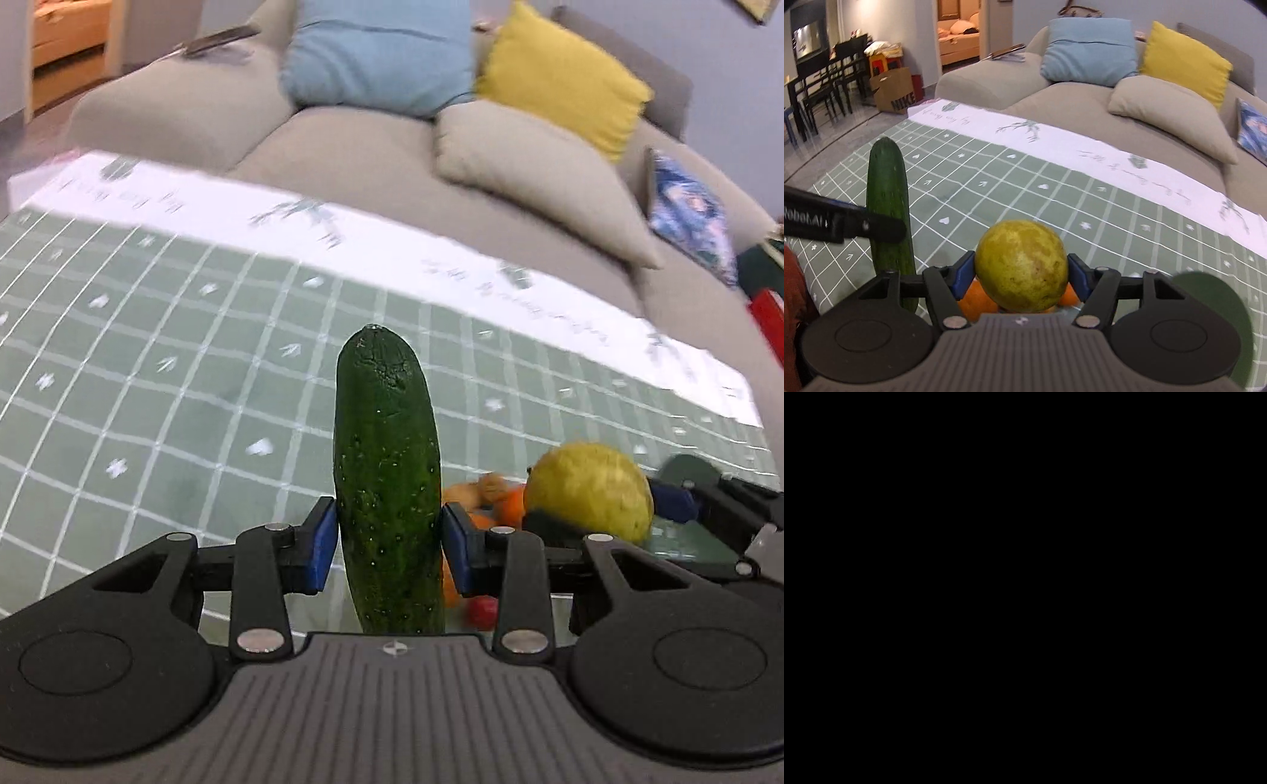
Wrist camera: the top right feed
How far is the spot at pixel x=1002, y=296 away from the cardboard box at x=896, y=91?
It comes to 1960mm.

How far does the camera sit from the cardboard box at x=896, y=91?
Looks like 1471mm.

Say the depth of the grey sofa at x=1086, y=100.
I'd estimate 690mm.

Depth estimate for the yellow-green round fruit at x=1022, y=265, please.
Roughly 108mm.

